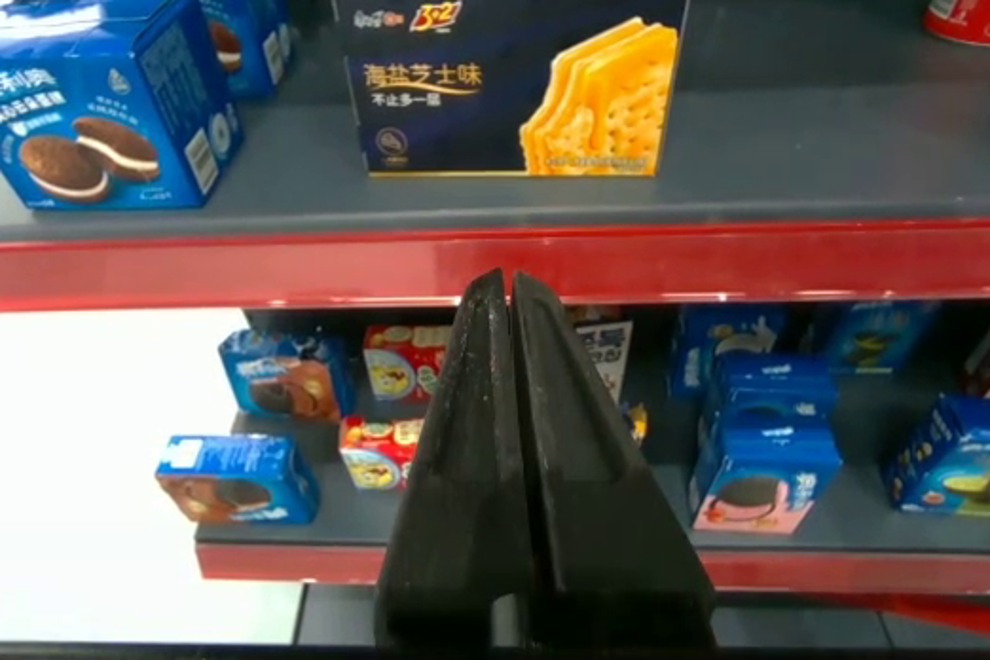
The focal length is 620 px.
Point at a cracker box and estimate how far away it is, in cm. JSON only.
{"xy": [513, 69], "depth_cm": 22.6}
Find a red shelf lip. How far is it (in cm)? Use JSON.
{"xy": [983, 255], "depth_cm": 23.2}
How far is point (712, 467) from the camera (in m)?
0.559
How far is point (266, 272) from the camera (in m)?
0.217
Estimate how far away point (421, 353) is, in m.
0.651
